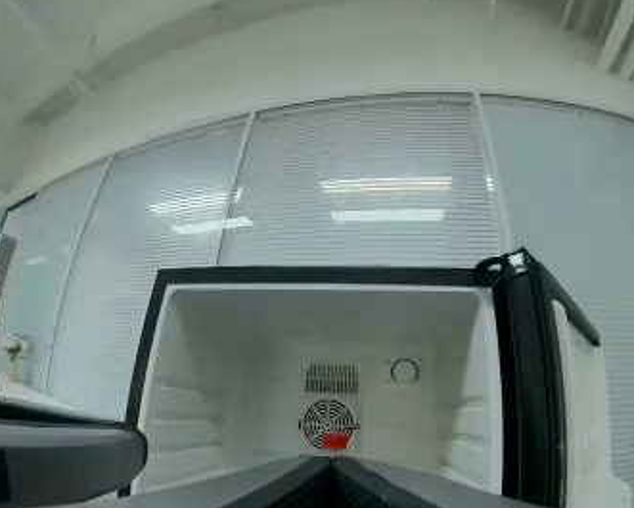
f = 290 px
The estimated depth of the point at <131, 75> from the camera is 2.29 metres.
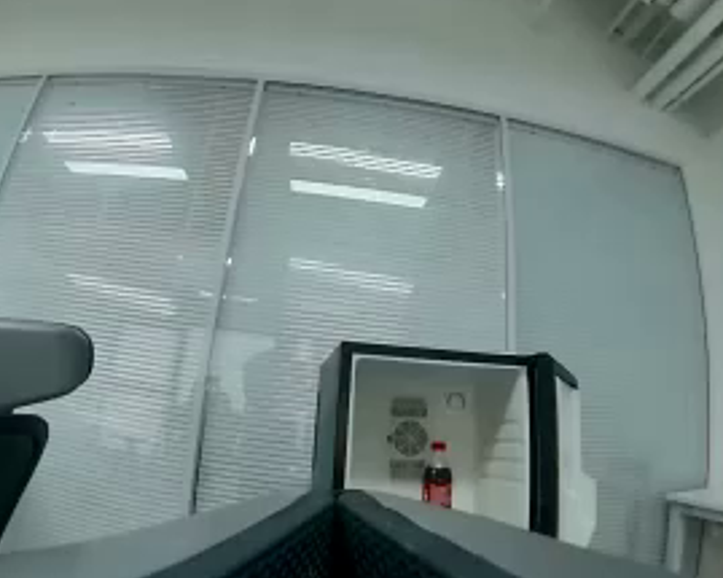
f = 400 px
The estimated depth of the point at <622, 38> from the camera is 2.00 metres.
